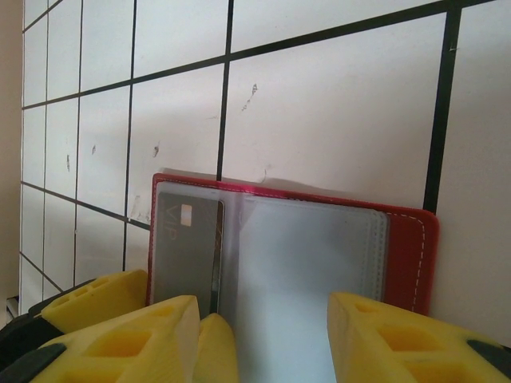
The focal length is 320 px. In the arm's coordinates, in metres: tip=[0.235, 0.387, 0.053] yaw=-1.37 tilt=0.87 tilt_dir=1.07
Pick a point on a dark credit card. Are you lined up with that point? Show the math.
Dark credit card: at (187, 253)
Where the gripper would land if lowered straight down: (324, 288)
Gap right in the image ~ -0.080 m
Gap up in the image ~ 0.007 m
Image right, in the arm's axes = (cos(yaw), sin(yaw)) = (cos(-1.37), sin(-1.37)) = (0.199, -0.980)
Image up, in the arm's axes = (-sin(yaw), cos(yaw)) = (0.980, 0.199)
Move = gap right * image right + gap up * image up = -0.080 * (0.199, -0.980) + 0.007 * (0.980, 0.199) = (-0.009, 0.080) m
Goal = tip + move = (0.235, 0.387) + (-0.009, 0.080) = (0.226, 0.467) m
Distance to move = sqrt((-0.009)**2 + 0.080**2) = 0.081 m
Lined up (within 0.02 m)? 0.081 >= 0.02, so no
